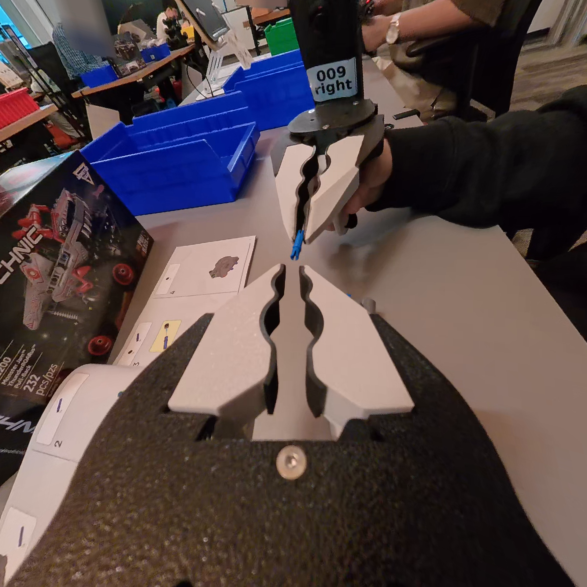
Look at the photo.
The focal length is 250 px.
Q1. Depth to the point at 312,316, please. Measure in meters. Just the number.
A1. 0.102

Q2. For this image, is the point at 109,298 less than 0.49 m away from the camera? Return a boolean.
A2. true

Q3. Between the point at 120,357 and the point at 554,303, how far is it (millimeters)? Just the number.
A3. 407

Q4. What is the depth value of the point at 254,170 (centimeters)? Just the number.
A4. 47.6

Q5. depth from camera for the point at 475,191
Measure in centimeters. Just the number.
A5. 25.1

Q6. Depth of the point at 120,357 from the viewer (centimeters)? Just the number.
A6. 26.1

